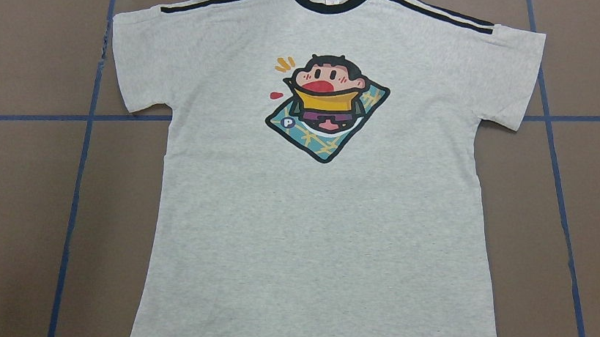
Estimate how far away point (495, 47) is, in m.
0.949
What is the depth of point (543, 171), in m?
0.865
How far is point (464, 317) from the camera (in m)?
0.779
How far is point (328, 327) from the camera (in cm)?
77.0
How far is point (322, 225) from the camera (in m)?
0.826
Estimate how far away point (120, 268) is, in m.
0.798
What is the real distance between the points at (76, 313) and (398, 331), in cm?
48.8
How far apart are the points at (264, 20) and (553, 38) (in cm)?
54.8
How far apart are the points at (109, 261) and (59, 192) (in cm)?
15.7
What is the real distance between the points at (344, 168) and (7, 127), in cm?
58.9
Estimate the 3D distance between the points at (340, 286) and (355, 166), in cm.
20.0
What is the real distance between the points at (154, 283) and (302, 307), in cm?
23.0
